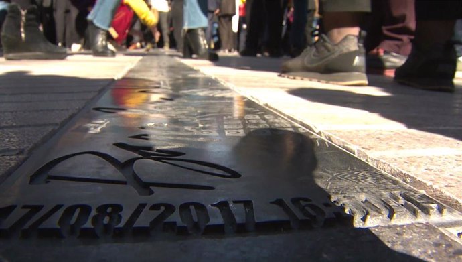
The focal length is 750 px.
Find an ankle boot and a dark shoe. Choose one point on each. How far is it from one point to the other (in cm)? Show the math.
Ankle boot: pixel (39, 38), depth ≈ 303.9 cm
Dark shoe: pixel (329, 63), depth ≈ 250.7 cm
Offset in the image plane ≈ 112.1 cm
Depth offset = 303.9 - 250.7 = 53.2 cm
Distance = √(offset in the image plane² + depth offset²) = √(112.1² + 53.2²) = 124.1 cm
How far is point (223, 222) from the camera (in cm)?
167.4
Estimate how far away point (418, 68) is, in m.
2.490
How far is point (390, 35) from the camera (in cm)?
292.1
